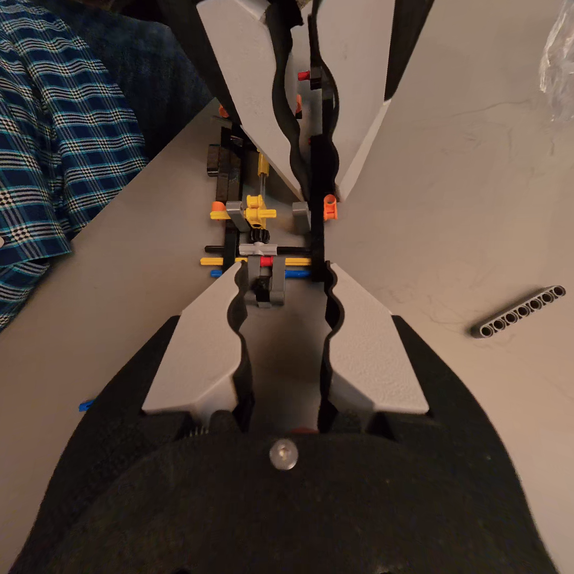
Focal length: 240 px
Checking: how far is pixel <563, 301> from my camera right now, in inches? 5.6 inches
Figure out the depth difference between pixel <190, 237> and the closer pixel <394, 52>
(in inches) 3.3 inches
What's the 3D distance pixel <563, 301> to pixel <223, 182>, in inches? 8.7 inches
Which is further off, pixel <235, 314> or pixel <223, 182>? pixel <223, 182>
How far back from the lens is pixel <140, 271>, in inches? 6.4 inches
